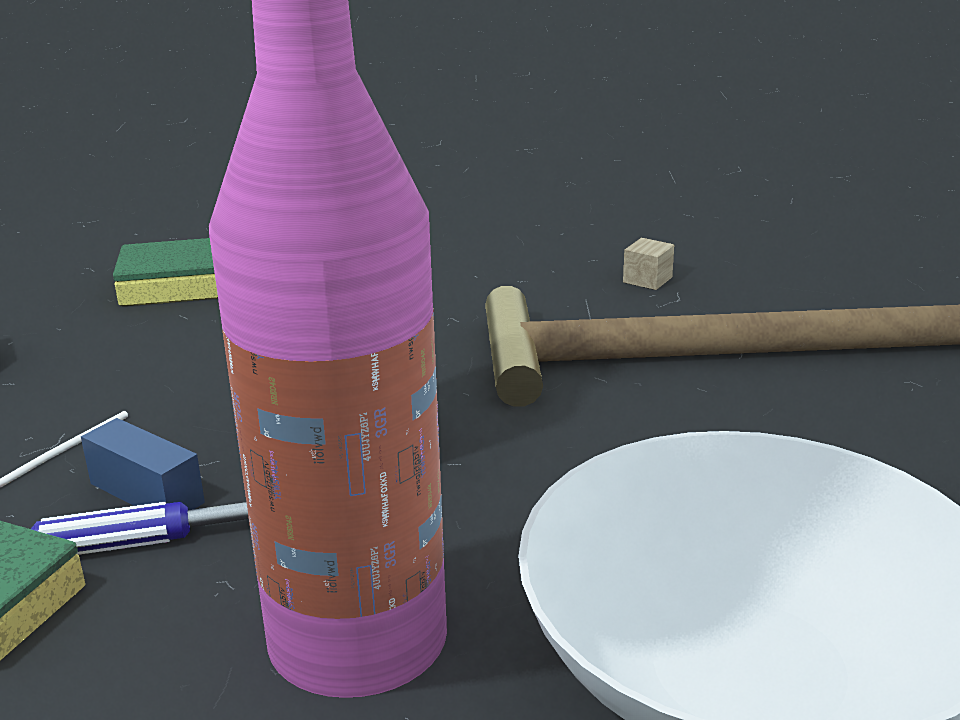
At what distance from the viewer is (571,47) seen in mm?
1456

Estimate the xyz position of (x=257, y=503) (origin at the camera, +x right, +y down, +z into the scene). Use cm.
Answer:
(-8.2, 5.3, 41.9)

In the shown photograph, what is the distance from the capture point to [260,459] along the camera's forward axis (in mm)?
405

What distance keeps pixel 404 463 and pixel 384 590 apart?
0.053 m

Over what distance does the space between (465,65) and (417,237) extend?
41.32 inches

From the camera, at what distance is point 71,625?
48.8cm

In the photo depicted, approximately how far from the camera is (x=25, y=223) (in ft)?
3.035

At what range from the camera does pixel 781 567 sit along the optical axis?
49.5cm

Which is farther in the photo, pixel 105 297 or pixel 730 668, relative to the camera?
pixel 105 297

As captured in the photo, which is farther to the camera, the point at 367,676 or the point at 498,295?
the point at 498,295

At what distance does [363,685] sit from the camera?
444 millimetres

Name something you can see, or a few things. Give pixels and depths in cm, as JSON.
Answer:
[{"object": "screwdriver", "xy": [136, 525], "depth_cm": 52.7}, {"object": "hammer", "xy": [693, 336], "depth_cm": 68.0}]

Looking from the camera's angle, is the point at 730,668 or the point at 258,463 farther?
the point at 730,668

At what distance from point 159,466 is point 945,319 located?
46.5cm

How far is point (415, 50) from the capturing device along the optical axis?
1.459m

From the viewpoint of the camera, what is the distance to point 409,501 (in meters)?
0.417

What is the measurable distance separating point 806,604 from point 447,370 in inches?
10.88

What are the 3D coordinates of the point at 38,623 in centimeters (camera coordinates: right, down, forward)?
(-18.9, 11.3, 48.4)
